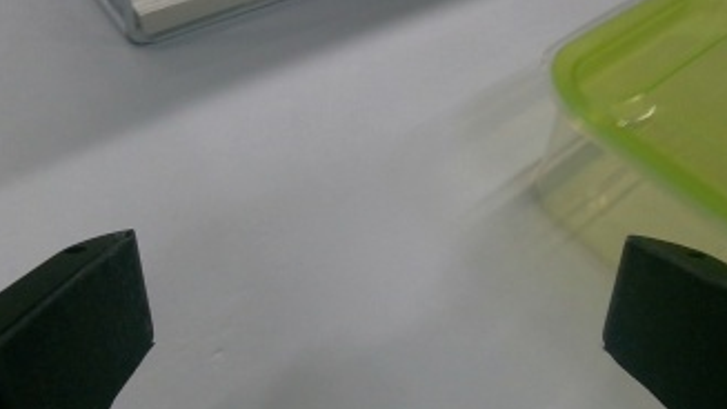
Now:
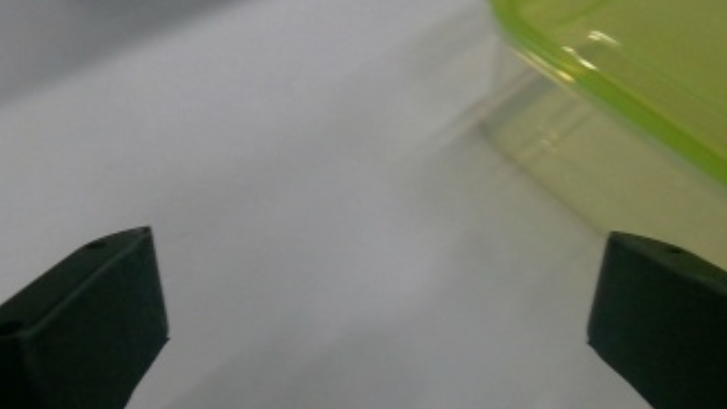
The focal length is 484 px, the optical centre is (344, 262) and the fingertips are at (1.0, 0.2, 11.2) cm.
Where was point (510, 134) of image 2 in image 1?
[561, 199]
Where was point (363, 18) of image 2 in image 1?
[418, 81]
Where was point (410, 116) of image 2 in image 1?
[462, 178]
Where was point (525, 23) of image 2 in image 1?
[582, 94]
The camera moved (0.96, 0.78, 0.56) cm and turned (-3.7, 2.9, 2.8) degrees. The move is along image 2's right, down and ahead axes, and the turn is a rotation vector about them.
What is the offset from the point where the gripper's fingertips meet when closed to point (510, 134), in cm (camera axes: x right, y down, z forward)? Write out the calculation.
Same point in image 1: (561, 199)
Lens distortion: small
Without the rotation = (561, 199) rotated by (3.7, -2.9, -2.8) degrees = (530, 159)
Disparity in y = 159 - 134 = 25 px
Pixels from centre = 159 - 262 = -103 px
Depth = (focal length × move down - pixels from centre × move ahead) / disparity = (484 × 0.78 - (-103) × 0.56) / 25 = (377.52 - (-57.68)) / 25 = 435.2 / 25 = 17.4 cm
Right of the camera = (x - centre x) × depth / focal length = (510 - 344) × 17.4 / 484 = 6.0 cm
Down from the camera = (y - centre y) × depth / focal length = (134 - 262) × 17.4 / 484 = -4.6 cm
From the fingertips = (right, down, depth) - fingertips = (6.0, -4.6, 17.4) - (1.0, 0.2, 11.2) = (5.0, -4.8, 6.2) cm
Would closing now pinch that exact spot? no
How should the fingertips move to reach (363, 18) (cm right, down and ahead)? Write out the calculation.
Same point in image 1: (418, 81)
Lens distortion: small
Without the rotation = (418, 81) rotated by (3.7, -2.9, -2.8) degrees = (385, 43)
Disparity in y = 43 - 18 = 25 px
Pixels from centre = 43 - 262 = -219 px
Depth = (focal length × move down - pixels from centre × move ahead) / disparity = (484 × 0.78 - (-219) × 0.56) / 25 = (377.52 - (-122.64)) / 25 = 500.16 / 25 = 20.0 cm
Right of the camera = (x - centre x) × depth / focal length = (363 - 344) × 20.0 / 484 = 0.8 cm
Down from the camera = (y - centre y) × depth / focal length = (18 - 262) × 20.0 / 484 = -10.1 cm
From the fingertips = (right, down, depth) - fingertips = (0.8, -10.1, 20.0) - (1.0, 0.2, 11.2) = (-0.2, -10.3, 8.8) cm
Would closing now pinch that exact spot? no
